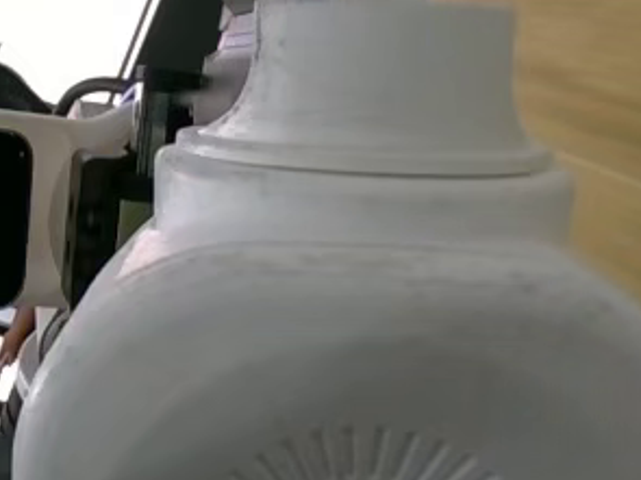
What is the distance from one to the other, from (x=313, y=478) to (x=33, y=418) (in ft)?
0.07

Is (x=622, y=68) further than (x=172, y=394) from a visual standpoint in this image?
Yes

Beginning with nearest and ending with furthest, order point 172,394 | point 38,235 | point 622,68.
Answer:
point 172,394 → point 38,235 → point 622,68

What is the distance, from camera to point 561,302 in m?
0.06

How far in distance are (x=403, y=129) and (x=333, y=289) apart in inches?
0.60

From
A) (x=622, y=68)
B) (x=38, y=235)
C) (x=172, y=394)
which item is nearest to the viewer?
(x=172, y=394)

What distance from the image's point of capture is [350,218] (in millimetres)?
66

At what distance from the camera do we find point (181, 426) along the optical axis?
61mm

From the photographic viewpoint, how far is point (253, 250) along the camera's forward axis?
2.51 inches

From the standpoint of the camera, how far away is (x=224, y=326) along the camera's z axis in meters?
0.06

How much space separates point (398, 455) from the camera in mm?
64

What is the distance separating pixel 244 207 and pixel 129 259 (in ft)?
0.04

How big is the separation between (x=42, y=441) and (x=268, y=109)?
0.03m

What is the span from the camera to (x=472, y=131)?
0.07 m

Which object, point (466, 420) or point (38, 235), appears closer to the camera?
point (466, 420)

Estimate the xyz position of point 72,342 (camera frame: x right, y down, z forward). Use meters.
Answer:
(-0.019, 0.008, 0.064)

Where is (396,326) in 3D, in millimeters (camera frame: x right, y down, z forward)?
(5, 6, 62)

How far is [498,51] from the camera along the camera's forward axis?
0.07m

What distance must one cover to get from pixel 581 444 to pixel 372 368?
18 mm

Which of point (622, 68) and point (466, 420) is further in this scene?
point (622, 68)

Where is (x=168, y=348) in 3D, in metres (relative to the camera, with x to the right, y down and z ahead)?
(-0.011, 0.008, 0.062)

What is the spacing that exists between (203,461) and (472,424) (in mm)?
21

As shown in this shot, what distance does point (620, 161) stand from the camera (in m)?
0.41
